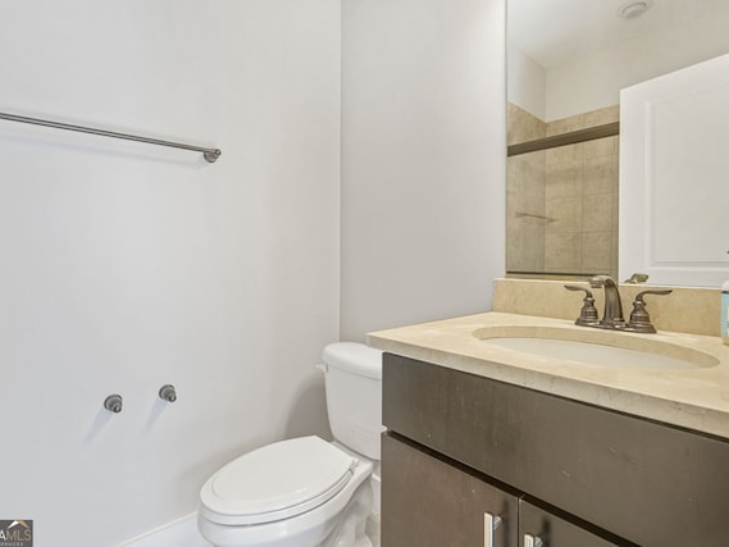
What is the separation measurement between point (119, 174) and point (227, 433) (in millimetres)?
1006

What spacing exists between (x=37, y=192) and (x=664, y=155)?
1.68 metres

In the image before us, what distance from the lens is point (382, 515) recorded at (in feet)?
2.62

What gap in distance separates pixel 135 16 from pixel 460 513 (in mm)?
1661

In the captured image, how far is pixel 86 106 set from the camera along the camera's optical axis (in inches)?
46.1

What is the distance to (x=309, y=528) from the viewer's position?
1006 mm

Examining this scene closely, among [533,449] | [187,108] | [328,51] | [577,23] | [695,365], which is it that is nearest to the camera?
[533,449]

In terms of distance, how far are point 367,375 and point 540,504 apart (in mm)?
796

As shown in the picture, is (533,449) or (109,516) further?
(109,516)

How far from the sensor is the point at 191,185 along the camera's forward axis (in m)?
1.37

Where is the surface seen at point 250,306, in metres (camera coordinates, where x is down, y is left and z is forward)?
(0.13, 0.46, 1.52)

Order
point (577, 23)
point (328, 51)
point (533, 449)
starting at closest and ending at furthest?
1. point (533, 449)
2. point (577, 23)
3. point (328, 51)

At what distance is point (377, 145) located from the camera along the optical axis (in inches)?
63.6

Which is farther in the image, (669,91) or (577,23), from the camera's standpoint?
(577,23)

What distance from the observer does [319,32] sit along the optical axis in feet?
5.60

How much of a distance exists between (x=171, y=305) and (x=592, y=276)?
134 cm

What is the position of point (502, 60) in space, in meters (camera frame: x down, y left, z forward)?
(-0.68, -0.44, 1.22)

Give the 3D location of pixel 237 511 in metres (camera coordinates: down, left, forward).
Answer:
(0.60, 0.32, 0.96)

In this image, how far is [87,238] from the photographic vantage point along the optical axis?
1.18 m

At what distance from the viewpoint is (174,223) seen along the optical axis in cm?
134

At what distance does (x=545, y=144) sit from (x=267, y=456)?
130 cm

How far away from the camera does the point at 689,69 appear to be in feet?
2.91

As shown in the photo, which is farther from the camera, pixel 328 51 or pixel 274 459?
pixel 328 51
